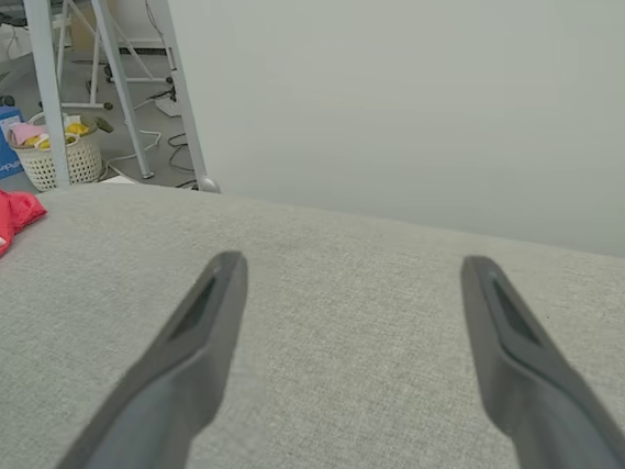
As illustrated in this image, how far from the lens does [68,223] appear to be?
20.77 inches

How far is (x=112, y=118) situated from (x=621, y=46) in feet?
6.426

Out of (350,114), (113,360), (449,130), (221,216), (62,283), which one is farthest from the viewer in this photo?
(350,114)

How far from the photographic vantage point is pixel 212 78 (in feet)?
2.615

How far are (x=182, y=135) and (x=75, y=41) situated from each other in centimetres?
109.0

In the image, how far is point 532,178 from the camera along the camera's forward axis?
0.598 meters

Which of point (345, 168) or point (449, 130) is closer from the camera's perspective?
point (449, 130)

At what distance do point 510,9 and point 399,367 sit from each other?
0.405 meters

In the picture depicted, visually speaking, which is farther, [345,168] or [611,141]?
[345,168]

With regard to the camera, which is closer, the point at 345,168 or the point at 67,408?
the point at 67,408

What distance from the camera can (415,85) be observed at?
622 mm

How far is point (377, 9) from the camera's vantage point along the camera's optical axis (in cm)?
60.4

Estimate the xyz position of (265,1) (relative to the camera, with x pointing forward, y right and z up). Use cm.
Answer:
(68.3, -6.1, 29.9)

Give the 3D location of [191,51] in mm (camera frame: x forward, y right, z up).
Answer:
(793, -179, 271)

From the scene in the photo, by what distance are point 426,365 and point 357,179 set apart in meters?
0.461

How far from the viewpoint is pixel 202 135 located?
0.869 meters

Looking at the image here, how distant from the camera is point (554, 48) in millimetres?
522

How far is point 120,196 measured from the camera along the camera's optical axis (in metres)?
0.588

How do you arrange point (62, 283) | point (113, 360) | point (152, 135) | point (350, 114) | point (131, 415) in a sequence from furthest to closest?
point (152, 135), point (350, 114), point (62, 283), point (113, 360), point (131, 415)

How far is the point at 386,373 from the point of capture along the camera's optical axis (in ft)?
0.982

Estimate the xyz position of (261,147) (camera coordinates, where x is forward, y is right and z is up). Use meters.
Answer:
(0.810, -0.076, 0.131)

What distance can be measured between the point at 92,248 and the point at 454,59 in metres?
0.417

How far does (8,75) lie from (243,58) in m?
2.273
